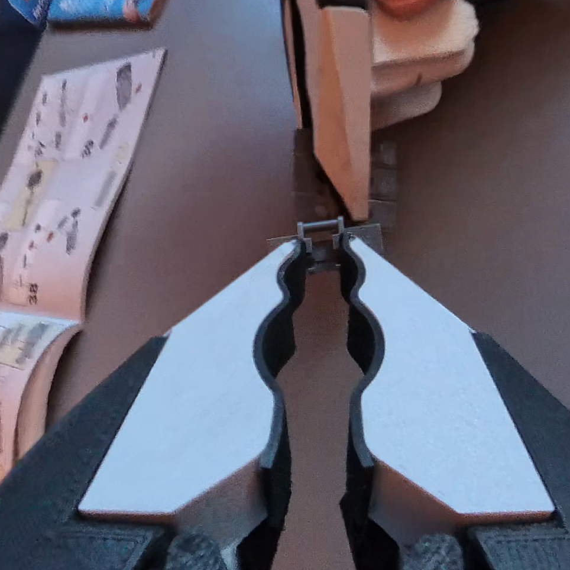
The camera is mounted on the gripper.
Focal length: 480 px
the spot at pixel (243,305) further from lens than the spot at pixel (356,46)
No
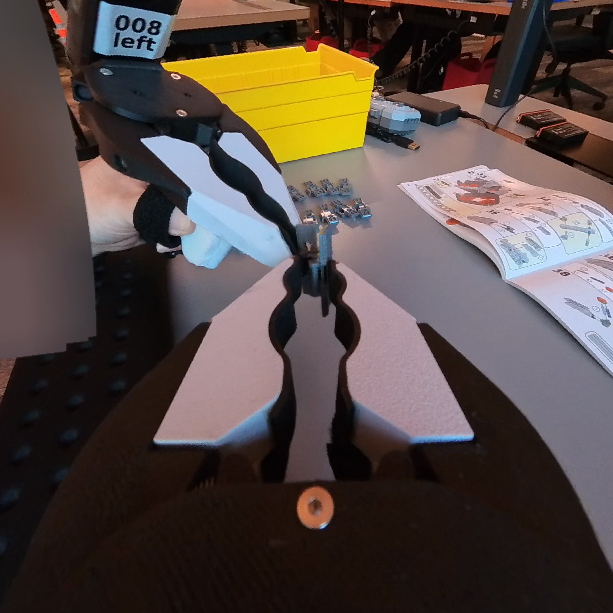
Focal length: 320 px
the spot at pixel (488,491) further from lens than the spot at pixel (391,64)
No
